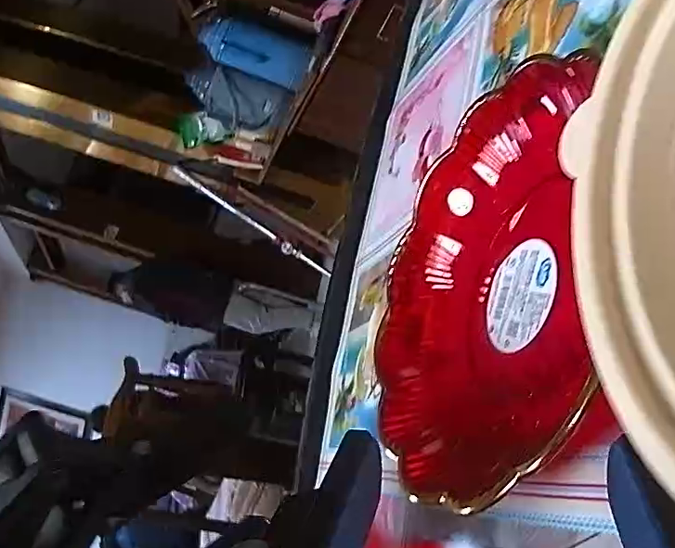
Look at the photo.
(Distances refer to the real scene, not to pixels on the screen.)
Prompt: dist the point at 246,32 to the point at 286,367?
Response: 1.01 m

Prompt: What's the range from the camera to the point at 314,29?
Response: 1.58 m

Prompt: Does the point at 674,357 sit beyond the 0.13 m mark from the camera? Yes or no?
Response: no

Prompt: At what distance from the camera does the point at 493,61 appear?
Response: 0.30 m

